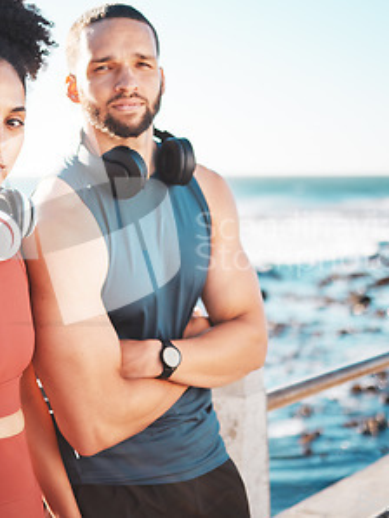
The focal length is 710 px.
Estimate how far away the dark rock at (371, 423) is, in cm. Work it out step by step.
Opposite edges: (360, 425), (387, 425)
Physical size ~ 33.4 cm
Apparent size = 387 - 360 = 27 px
Distance = focal length * physical size / apparent size = 710 * 33.4 / 27 = 878.3 cm
